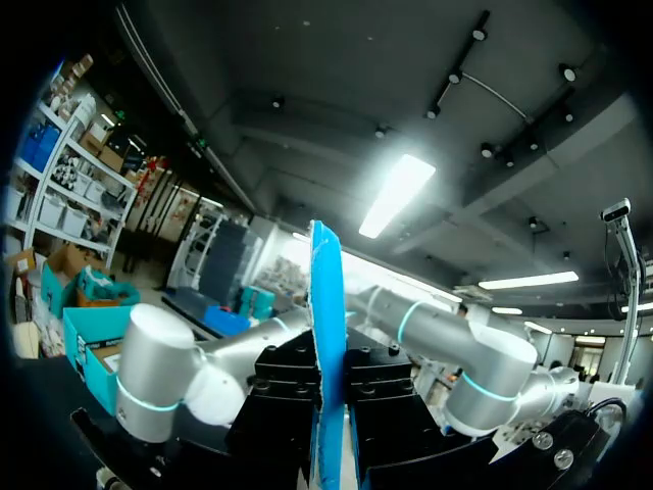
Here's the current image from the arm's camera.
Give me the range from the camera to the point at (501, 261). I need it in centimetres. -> 293.3 cm.
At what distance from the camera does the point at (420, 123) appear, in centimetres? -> 166.8 cm.
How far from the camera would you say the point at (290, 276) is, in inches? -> 186.1 in.
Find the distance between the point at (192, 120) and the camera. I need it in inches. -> 82.4 in.
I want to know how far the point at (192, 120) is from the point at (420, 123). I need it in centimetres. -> 286.2 cm.
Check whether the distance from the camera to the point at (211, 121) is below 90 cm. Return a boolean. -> False
